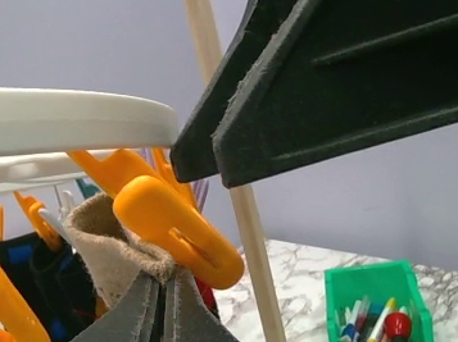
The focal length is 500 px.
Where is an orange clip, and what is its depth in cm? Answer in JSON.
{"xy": [150, 206], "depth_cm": 13.5}
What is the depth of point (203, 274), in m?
0.152
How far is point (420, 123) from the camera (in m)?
0.125
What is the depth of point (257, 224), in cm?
55.3
